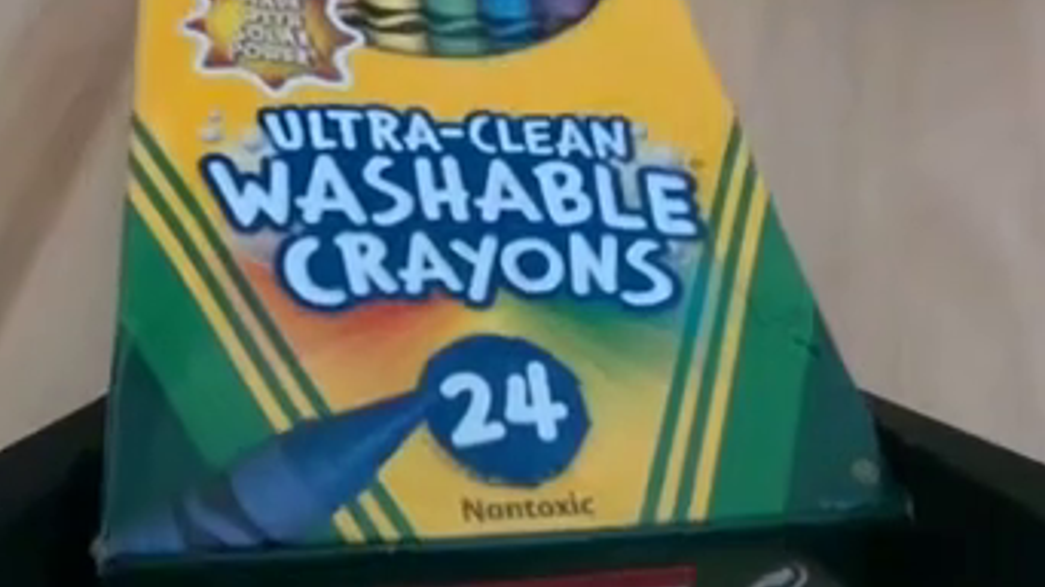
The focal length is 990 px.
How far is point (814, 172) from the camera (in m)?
0.17
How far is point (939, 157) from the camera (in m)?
0.18
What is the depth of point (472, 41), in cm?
11.3
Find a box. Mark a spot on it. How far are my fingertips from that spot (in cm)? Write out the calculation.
Where the fingertips would meet: pixel (478, 424), depth ≈ 10.9 cm
Box: pixel (490, 435), depth ≈ 8.6 cm
Ahead = object depth − fingertip depth = 8.6 − 10.9 = -2.3 cm
Right of the fingertips ≈ -0.1 cm
Down from the fingertips ≈ -0.3 cm
Total distance = √(ahead² + right² + down²) = √((-2.3)² + (-0.1)² + (-0.3)²) = 2.3 cm
